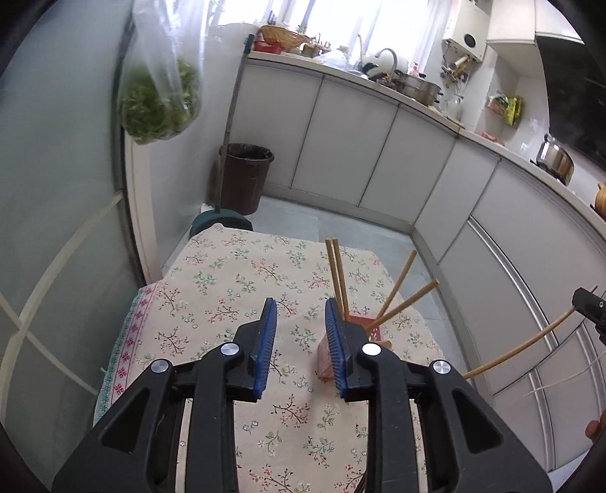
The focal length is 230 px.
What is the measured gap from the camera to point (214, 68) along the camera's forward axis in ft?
2.008

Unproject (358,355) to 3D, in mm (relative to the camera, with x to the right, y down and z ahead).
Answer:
(21, 40, 78)

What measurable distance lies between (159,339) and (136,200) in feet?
0.768

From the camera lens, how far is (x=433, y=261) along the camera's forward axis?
1125 millimetres

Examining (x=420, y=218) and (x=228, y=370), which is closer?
(x=228, y=370)

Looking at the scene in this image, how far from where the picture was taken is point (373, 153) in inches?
44.09

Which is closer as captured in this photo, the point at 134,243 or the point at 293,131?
the point at 134,243

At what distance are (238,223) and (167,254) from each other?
312mm

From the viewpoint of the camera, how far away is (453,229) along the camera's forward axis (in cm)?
99.7

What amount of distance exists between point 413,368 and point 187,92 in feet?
0.888

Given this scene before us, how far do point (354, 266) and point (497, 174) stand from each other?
82.0cm

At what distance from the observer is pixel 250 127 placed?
105.4 cm

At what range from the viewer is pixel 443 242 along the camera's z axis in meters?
1.063

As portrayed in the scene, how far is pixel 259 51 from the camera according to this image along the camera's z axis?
86.5 centimetres

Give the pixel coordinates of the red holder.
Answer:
[372, 329]

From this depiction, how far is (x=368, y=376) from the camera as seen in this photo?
70 millimetres

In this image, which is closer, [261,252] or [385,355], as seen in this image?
[385,355]

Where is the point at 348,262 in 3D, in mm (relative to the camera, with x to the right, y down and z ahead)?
(114, 37, 577)
